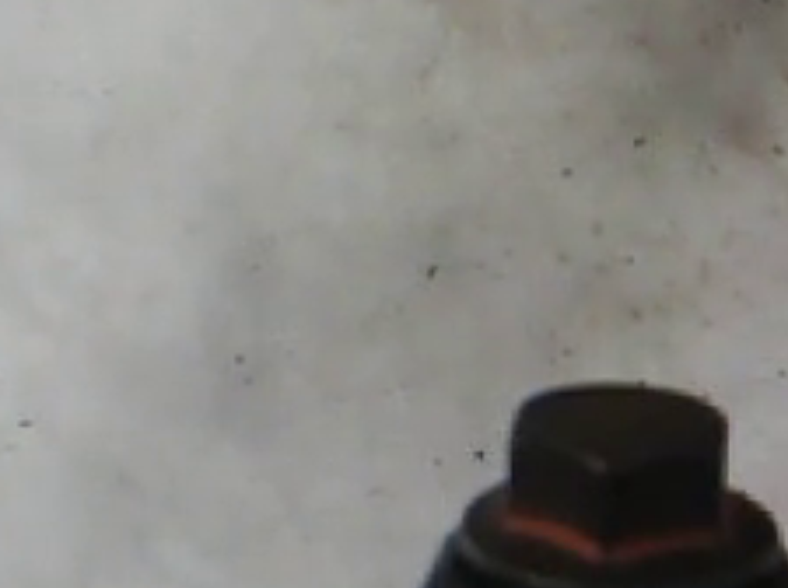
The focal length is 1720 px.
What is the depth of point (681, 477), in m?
0.106
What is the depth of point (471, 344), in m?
0.247
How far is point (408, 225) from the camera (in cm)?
24.9
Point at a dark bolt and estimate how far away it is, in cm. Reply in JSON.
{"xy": [614, 467], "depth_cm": 10.3}
